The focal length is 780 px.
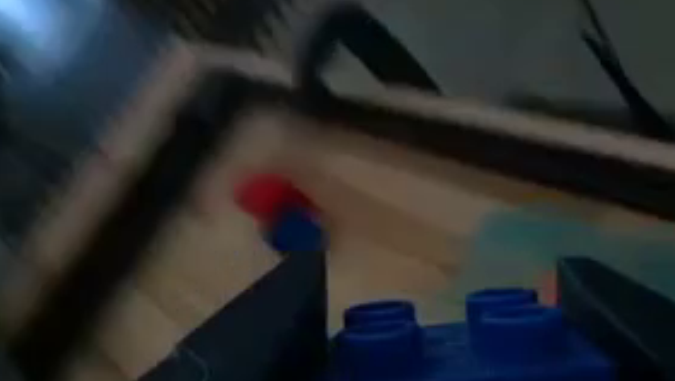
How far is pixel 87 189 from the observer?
29.41 inches

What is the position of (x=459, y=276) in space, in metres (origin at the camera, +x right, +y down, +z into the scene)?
(0.069, 0.048, 0.440)

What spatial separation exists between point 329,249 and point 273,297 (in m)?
0.43

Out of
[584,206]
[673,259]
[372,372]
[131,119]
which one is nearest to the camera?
[372,372]

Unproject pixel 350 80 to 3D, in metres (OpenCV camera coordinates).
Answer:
(0.010, -0.082, 0.582)

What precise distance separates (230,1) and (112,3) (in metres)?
0.96

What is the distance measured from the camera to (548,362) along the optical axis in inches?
3.20

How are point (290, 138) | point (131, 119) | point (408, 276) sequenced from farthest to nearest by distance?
point (131, 119), point (290, 138), point (408, 276)

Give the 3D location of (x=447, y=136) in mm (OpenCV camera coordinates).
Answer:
(69, -34, 486)

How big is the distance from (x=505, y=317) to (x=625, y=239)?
0.32 meters

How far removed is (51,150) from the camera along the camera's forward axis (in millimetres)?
3001

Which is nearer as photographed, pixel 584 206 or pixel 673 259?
pixel 673 259

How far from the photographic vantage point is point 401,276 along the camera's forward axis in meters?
0.47

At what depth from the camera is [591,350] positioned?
0.276 feet

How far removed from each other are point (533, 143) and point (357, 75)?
0.20 m

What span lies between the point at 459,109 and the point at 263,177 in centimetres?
14.7

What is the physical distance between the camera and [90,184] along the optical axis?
2.462 feet

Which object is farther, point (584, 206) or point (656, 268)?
point (584, 206)

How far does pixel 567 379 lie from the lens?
7.8 centimetres

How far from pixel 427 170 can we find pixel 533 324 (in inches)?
16.41

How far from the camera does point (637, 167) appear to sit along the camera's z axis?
15.14 inches

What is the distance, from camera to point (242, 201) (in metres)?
0.55

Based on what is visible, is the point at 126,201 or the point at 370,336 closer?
the point at 370,336
